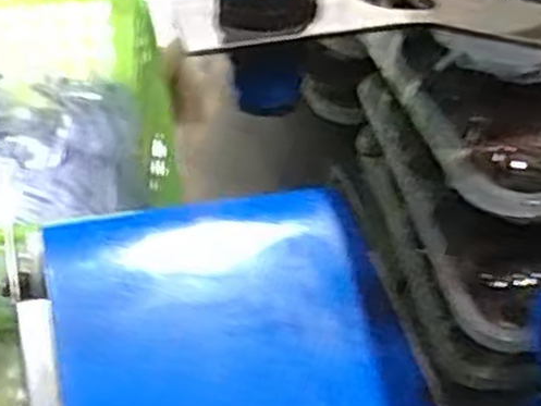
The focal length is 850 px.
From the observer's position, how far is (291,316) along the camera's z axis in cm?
33.9

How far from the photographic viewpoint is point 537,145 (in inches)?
15.80

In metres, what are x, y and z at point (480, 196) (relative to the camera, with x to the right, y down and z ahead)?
(0.093, -0.002, 0.398)

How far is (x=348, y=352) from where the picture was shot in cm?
32.8

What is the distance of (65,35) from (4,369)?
0.233m

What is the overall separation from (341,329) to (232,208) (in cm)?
8.4

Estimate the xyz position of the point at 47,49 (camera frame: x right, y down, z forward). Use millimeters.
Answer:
(-154, -105, 584)

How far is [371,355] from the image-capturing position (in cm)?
32.7

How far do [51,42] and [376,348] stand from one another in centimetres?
35.7

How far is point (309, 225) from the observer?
0.379 metres

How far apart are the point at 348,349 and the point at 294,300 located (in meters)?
0.032

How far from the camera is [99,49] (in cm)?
59.2

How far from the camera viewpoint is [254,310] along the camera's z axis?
1.110ft

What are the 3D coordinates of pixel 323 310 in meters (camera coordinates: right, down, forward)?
(0.021, 0.043, 0.342)

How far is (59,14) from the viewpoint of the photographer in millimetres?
568

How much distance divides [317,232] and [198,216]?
0.054m

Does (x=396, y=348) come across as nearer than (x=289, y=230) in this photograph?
Yes

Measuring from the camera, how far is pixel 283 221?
0.385 meters
